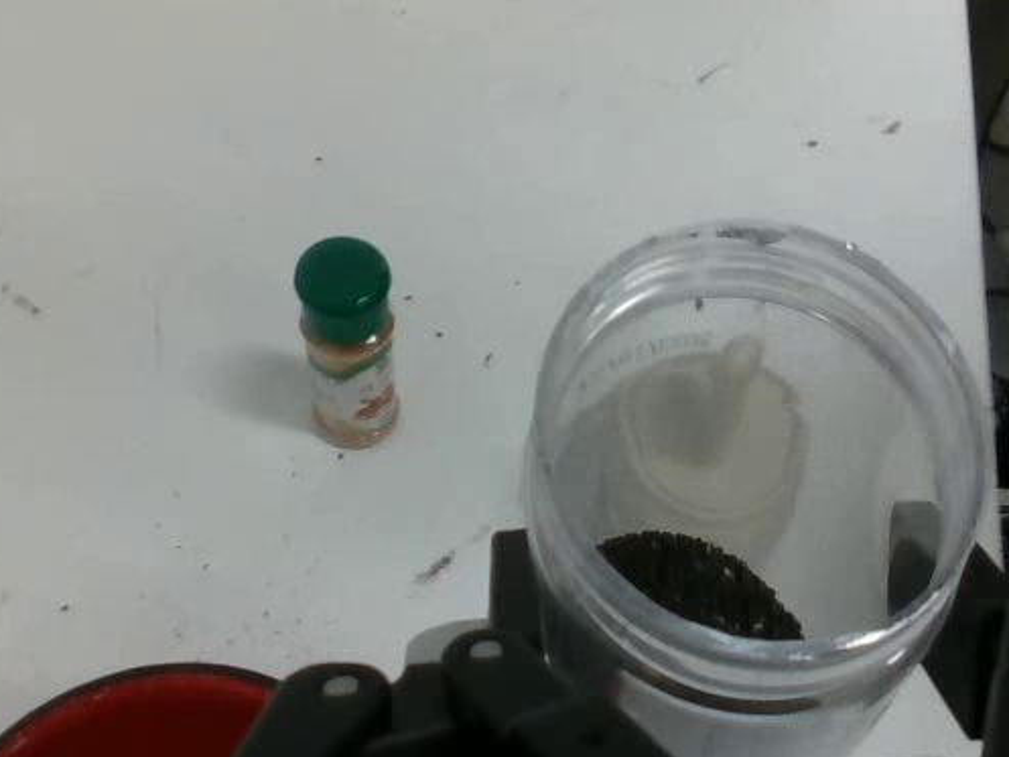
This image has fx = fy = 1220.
What width must the gripper clear to close on the spice bottle at (344, 274)?
A: 3.2 cm B: 2.0 cm C: 5.3 cm
A
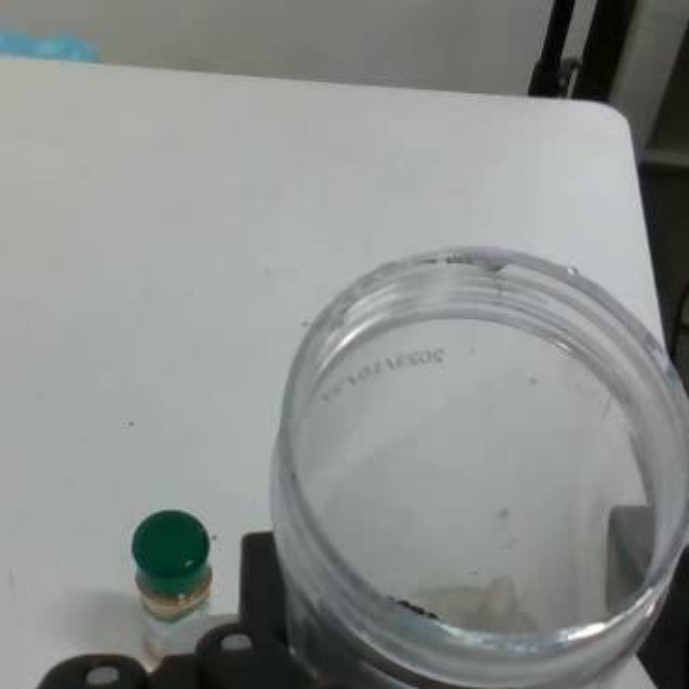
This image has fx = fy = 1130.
What width must the gripper clear to close on the green cap at (170, 542)?
A: 1.7 cm B: 0.8 cm C: 3.4 cm
C
